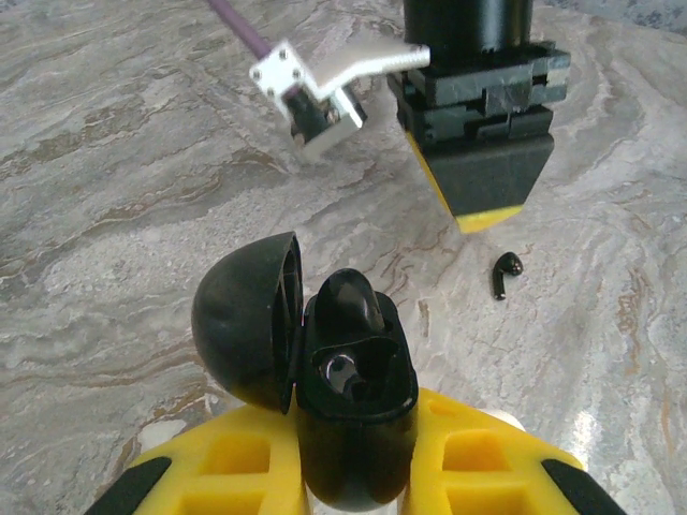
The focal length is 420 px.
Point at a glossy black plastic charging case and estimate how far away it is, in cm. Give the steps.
Location: (341, 351)
Edge pixels: (272, 409), (394, 305)
Size in the image = sqrt((394 - 272)**2 + (409 - 305)**2) = 160 px
Real size ~ 3.1 cm
Distance = focal length * real size / size in the image = 420 * 3.1 / 160 = 8.1 cm
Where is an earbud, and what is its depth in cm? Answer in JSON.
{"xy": [509, 263], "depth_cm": 26.4}
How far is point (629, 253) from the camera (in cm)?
27.9
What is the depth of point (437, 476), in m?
0.061
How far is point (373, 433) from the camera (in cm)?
6.2
